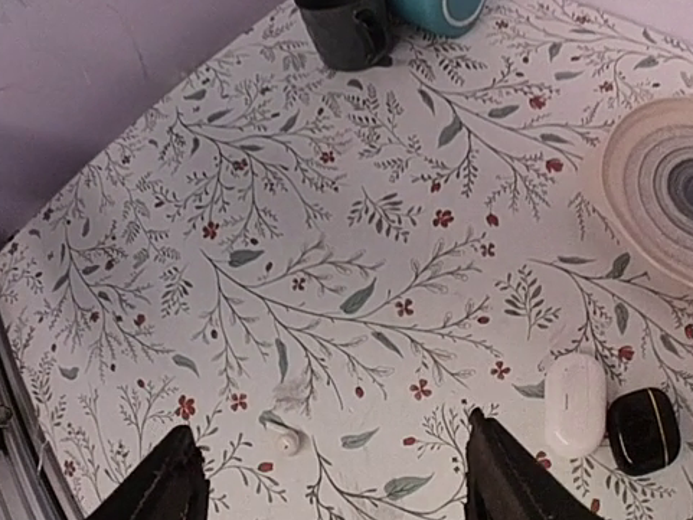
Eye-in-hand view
Query: Sliding the white charging case at pixel (577, 382) straight sideways out of the frame, which way is the longer trip, right or left?
Result: left
Query: Rotating the image by a half turn, which half holds the white charging case at pixel (577, 382), left or right?
Result: left
